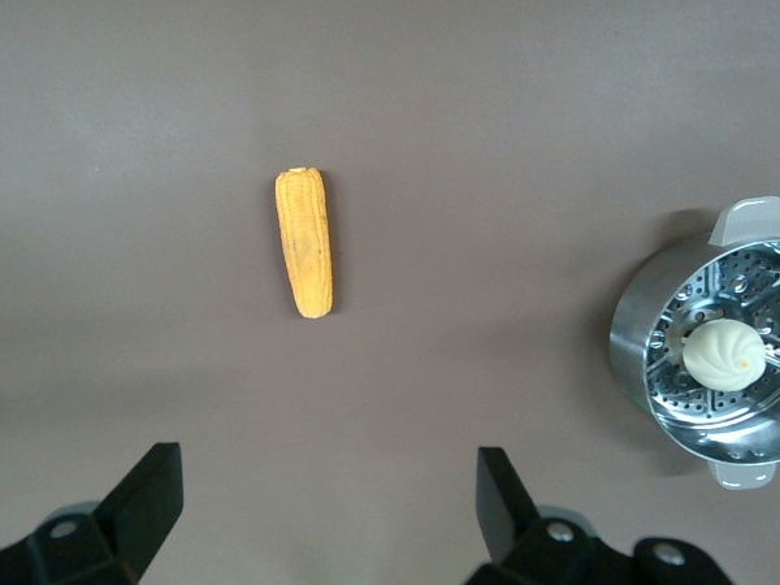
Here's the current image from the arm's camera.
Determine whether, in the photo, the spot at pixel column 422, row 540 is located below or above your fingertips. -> below
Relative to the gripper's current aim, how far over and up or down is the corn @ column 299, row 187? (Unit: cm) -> left by 5.3, up by 10.6
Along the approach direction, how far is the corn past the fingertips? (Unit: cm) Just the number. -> 35.1
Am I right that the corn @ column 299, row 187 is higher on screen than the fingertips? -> yes
